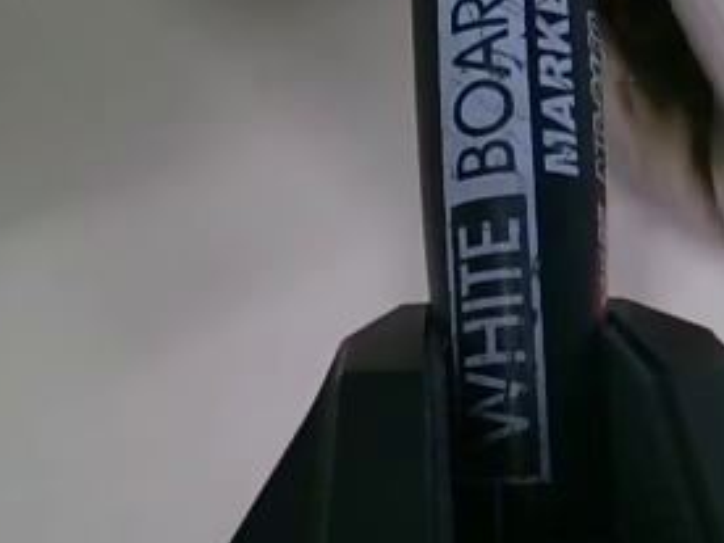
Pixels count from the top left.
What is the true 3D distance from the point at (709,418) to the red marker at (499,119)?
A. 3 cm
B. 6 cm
A. 3 cm
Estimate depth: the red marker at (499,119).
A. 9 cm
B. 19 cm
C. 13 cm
A. 9 cm
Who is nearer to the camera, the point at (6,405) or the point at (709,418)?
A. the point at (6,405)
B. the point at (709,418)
B. the point at (709,418)
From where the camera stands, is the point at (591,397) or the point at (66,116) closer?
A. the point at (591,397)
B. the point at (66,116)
A. the point at (591,397)
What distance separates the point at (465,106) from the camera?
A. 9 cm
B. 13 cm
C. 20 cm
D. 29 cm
A. 9 cm
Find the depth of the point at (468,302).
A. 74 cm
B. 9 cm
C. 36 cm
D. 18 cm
B. 9 cm
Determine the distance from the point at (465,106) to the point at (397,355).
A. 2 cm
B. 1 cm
A. 2 cm
